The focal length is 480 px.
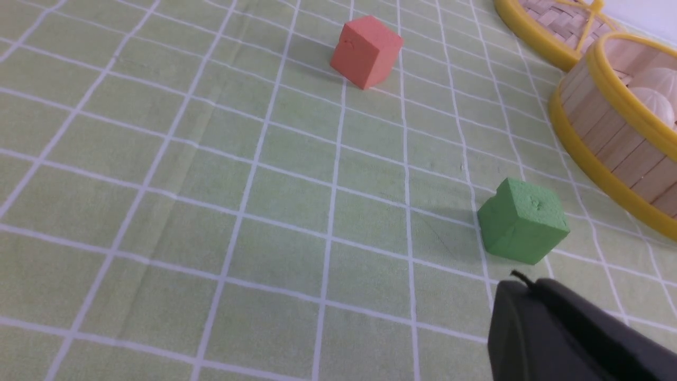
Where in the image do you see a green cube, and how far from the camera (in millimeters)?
(522,227), 273 millimeters

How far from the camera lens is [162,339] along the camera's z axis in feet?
0.63

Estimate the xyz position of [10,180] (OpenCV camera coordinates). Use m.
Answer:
(-0.148, -0.007, 0.215)

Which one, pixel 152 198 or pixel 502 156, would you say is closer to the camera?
pixel 152 198

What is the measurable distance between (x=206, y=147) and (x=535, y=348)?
219 millimetres

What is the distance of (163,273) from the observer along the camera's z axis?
0.692ft

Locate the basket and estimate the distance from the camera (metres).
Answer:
[607,137], 0.376 metres

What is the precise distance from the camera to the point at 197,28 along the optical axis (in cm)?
33.7

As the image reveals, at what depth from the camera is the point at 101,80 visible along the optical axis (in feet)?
0.90

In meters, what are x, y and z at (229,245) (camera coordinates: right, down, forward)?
(-0.054, 0.024, 0.232)

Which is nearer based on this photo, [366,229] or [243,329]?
[243,329]

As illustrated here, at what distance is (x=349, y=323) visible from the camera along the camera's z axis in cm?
22.7

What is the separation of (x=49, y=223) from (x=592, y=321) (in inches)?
8.26

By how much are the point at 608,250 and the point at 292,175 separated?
22.6 centimetres

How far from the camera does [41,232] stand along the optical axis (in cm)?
20.4

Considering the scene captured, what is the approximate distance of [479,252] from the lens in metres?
0.29

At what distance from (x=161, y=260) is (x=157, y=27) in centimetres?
18.2

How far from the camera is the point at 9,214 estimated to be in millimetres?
205

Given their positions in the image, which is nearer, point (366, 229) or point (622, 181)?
point (366, 229)
